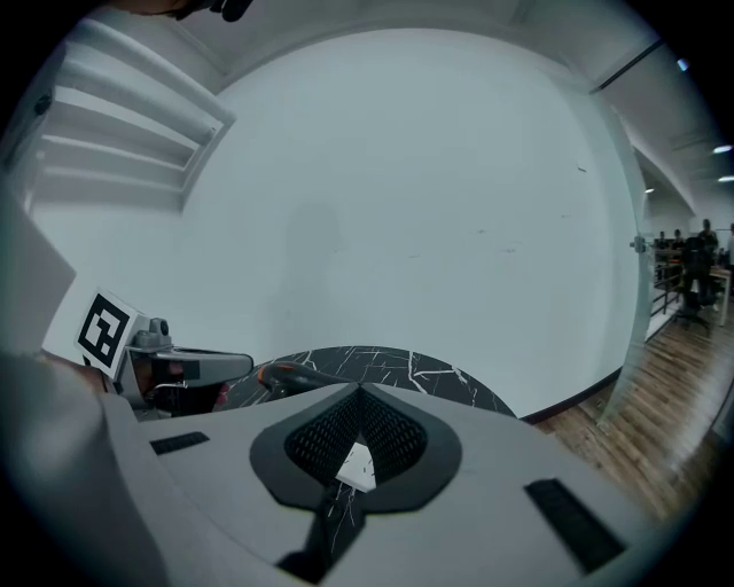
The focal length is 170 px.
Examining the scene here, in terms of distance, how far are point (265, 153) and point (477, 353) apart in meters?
1.27

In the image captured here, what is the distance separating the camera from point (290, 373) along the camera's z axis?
0.34 m

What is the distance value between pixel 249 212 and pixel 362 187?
0.51 metres

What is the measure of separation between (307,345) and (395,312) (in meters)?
0.38

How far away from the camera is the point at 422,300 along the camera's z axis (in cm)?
60.9

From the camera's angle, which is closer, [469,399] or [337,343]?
[469,399]

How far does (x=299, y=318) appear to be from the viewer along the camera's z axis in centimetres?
67.5

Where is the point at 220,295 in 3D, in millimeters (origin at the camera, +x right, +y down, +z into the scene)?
(-721, -10, 712)

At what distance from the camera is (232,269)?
68.7 centimetres

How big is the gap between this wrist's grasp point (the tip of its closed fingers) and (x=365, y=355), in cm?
45.1

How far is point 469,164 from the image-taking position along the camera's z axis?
20.20 inches

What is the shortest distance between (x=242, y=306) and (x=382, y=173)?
0.82 m

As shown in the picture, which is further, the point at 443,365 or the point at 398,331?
the point at 398,331

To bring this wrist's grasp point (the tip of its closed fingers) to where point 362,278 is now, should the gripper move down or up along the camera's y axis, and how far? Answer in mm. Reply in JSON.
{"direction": "up", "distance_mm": 123}

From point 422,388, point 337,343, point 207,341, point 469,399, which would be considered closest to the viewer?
point 469,399

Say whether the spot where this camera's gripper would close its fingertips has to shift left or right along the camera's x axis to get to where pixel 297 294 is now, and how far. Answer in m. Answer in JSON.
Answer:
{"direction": "left", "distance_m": 0.266}

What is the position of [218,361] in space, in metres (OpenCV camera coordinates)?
(-0.141, 0.062, 0.130)

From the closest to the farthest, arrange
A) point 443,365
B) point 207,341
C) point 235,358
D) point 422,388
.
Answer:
point 235,358 → point 422,388 → point 443,365 → point 207,341

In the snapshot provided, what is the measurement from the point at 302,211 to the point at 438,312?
0.65 metres

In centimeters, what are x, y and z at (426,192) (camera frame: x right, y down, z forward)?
(21.9, -38.4, 55.5)

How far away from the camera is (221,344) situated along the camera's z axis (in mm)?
750

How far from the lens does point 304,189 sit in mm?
603

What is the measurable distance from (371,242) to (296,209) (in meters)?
0.33

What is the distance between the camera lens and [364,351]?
0.57 meters

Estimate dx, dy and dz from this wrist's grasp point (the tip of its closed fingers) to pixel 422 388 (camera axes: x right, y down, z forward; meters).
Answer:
(0.130, 0.145, 0.235)

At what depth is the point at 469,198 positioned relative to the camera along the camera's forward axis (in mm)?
537

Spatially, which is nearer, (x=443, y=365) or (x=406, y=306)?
(x=443, y=365)
